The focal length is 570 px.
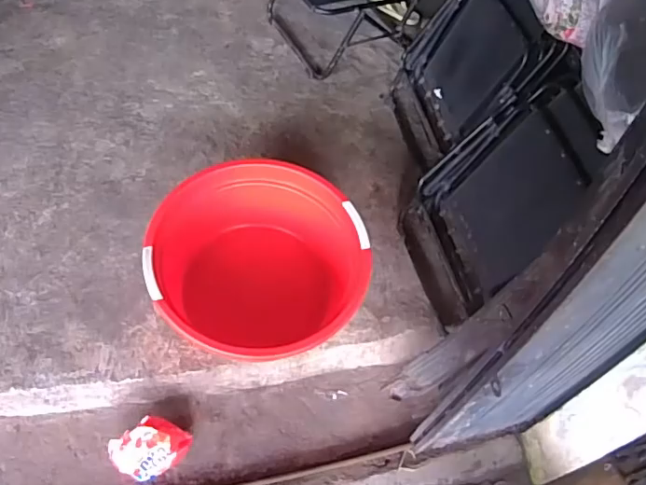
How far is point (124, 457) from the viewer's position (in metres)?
1.221

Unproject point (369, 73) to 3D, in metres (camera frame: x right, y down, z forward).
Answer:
(0.160, -0.579, 1.909)

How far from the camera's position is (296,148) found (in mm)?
1695

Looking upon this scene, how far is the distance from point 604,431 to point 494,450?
387 mm

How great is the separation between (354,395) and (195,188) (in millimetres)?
674

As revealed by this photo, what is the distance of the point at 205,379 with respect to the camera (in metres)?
1.375

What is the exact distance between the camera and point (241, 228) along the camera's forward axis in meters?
1.391

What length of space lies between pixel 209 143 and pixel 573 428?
1.270 m

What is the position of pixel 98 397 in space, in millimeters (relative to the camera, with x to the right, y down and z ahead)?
(-559, 388, 1320)

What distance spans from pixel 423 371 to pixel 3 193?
126.7 centimetres

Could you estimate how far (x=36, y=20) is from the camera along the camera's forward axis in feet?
6.175

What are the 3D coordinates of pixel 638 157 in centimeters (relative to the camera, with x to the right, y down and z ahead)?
(31.9, -8.6, 51.1)

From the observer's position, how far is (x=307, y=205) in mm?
1377

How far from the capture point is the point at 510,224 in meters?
1.303

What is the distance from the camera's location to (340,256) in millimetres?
1361

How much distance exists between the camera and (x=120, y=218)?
58.72 inches

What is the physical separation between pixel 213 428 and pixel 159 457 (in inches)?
6.48

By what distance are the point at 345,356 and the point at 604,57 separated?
0.938 m
